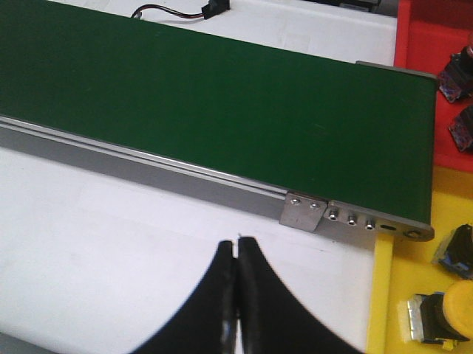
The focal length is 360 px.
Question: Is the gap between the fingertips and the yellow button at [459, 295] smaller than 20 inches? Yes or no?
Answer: yes

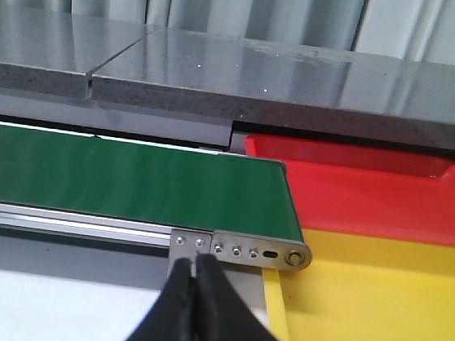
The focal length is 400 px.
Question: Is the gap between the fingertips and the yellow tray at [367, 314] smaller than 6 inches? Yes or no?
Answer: no

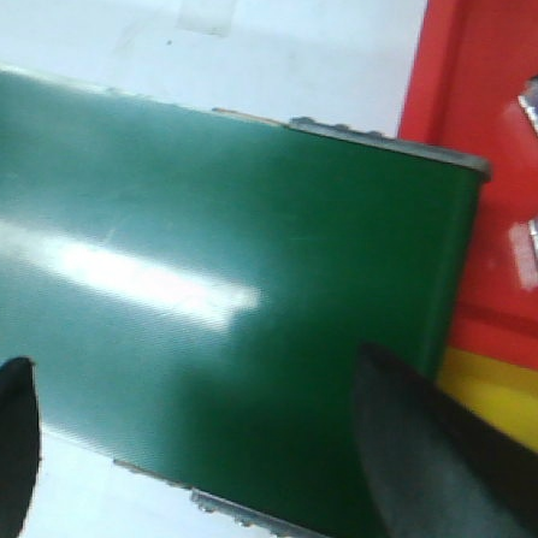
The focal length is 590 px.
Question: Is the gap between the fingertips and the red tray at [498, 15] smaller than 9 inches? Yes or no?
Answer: no

